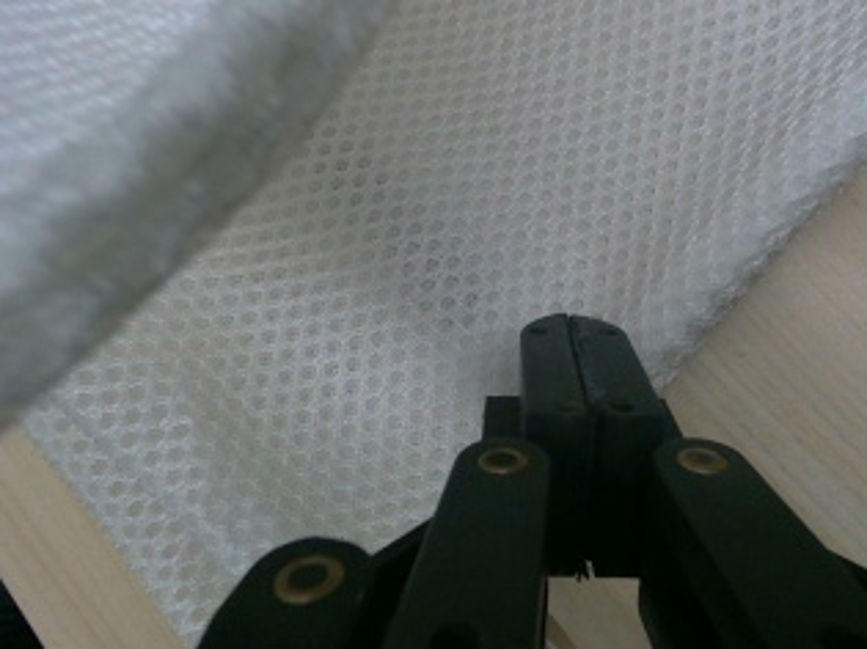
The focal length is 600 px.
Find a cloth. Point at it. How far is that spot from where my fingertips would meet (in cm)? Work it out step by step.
Where the fingertips would meet: at (563, 364), depth ≈ 11.2 cm
Cloth: at (568, 158), depth ≈ 10.3 cm
Ahead = object depth − fingertip depth = 10.3 − 11.2 = -0.9 cm
Right of the fingertips ≈ 0.0 cm
Down from the fingertips ≈ -3.6 cm
Distance = √(ahead² + right² + down²) = √((-0.9)² + 0.0² + (-3.6)²) = 3.7 cm
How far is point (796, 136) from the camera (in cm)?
9.7
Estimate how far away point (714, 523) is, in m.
0.06
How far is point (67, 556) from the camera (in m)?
0.13
